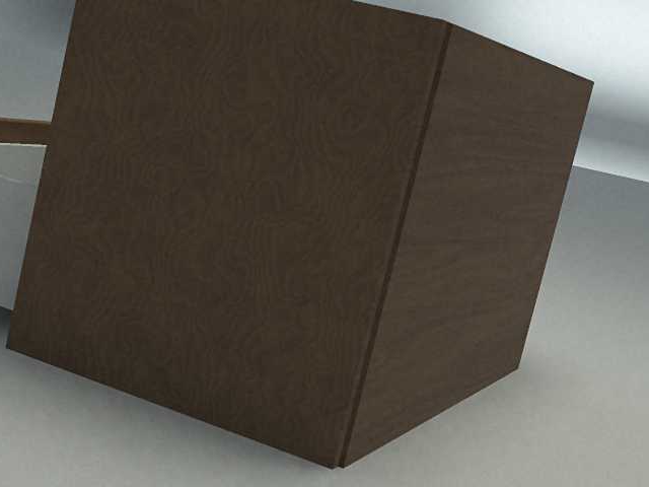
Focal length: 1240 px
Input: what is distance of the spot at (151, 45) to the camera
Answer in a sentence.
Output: The camera is 738 millimeters from the spot at (151, 45).
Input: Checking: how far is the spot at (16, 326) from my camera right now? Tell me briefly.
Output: Close to 785 millimeters.
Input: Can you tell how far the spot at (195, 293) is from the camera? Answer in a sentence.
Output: It's roughly 734 millimeters from the lens.
